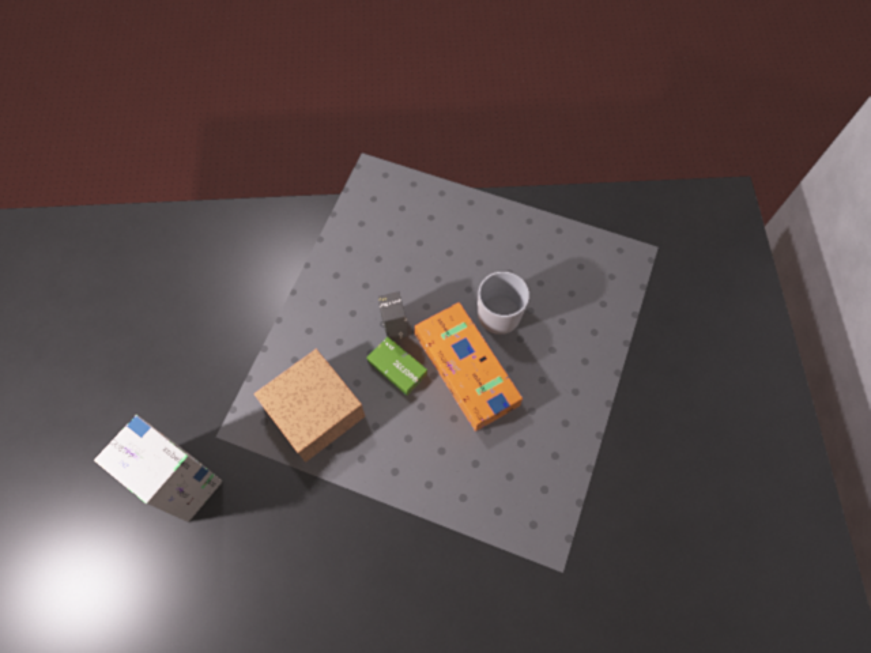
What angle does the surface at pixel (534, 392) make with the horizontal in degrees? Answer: 0
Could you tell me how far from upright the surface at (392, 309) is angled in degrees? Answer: 90
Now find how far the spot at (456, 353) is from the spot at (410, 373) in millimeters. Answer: 61
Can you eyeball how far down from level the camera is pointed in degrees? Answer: 67
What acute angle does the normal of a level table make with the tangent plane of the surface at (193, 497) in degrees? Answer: 0
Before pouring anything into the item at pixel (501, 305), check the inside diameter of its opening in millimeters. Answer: 57
